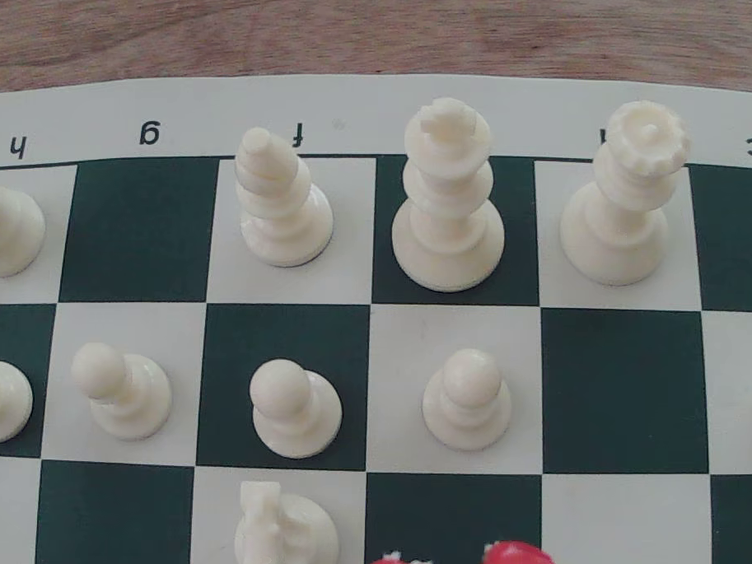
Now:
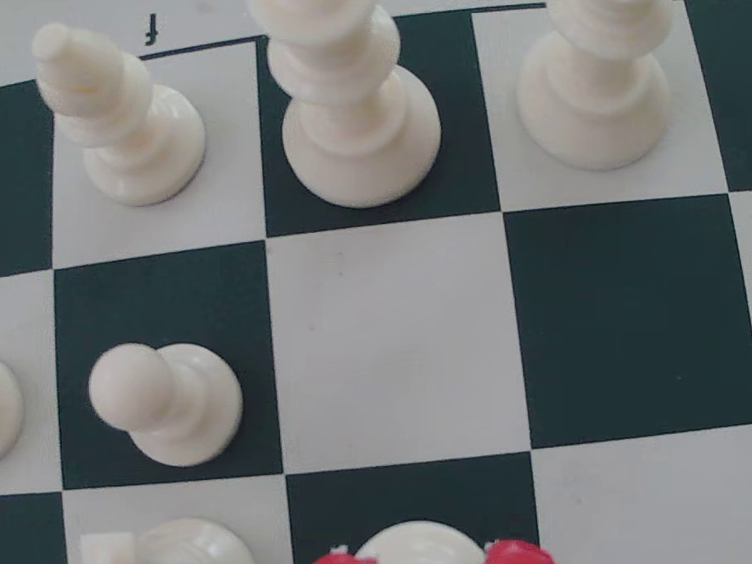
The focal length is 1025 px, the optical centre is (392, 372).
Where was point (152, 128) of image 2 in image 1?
[303, 212]
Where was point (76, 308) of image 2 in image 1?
[221, 334]
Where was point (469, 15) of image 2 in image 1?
[533, 161]
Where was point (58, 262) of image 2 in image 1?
[211, 297]
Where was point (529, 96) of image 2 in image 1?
[569, 227]
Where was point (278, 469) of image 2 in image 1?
[362, 468]
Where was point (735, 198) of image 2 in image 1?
[706, 315]
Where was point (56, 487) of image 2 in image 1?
[190, 462]
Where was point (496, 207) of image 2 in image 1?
[536, 303]
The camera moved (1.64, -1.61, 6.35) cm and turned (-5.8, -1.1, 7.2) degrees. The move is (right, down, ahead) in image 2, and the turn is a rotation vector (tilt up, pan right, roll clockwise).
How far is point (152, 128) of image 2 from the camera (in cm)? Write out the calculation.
Match in image 1: (303, 212)
Lens distortion: too large to triangulate
Depth by eye ≈ 15.2 cm
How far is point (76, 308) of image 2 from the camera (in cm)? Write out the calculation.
Match in image 1: (221, 334)
Lens distortion: too large to triangulate
Depth by eye ≈ 16.3 cm
